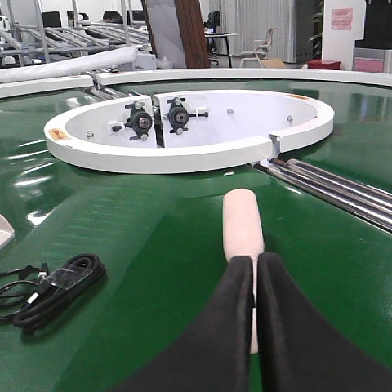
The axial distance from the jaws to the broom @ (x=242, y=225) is 0.26 metres.
